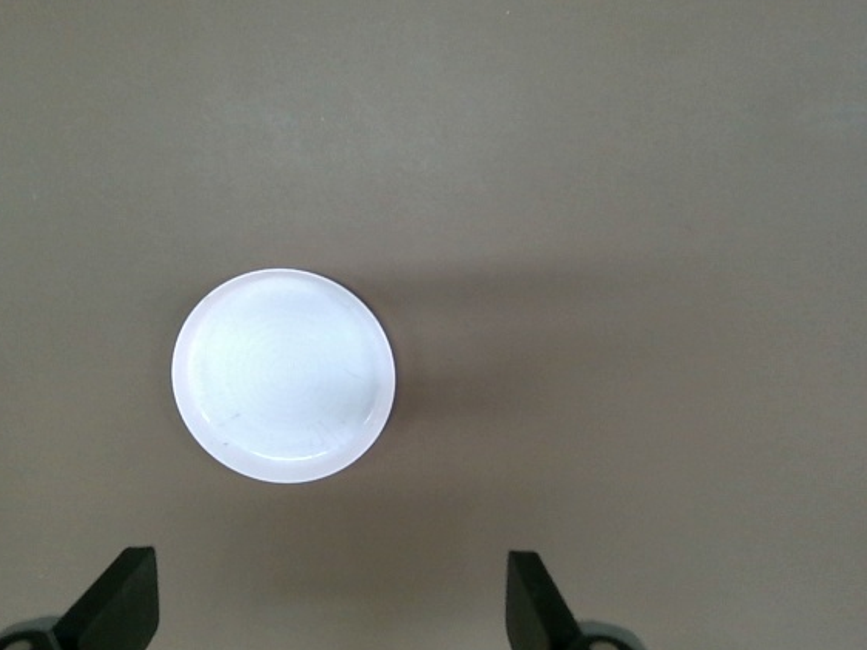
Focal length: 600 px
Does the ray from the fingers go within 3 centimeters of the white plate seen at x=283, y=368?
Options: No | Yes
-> No
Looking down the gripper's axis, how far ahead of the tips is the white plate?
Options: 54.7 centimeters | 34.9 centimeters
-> 34.9 centimeters
